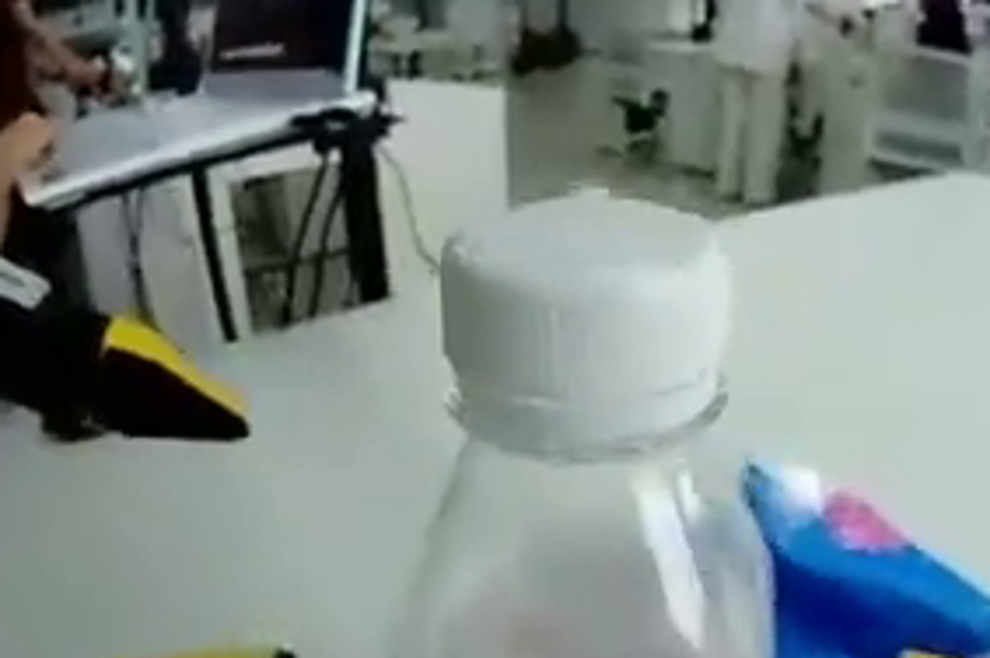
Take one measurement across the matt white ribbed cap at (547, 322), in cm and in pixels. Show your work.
Actual size ≈ 3.0 cm
Endpoints: (446, 322), (725, 322)
Size in the image = 725 − 446 = 279 px
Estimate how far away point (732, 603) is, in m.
0.087
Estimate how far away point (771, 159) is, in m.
3.516
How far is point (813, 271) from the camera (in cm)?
58.2
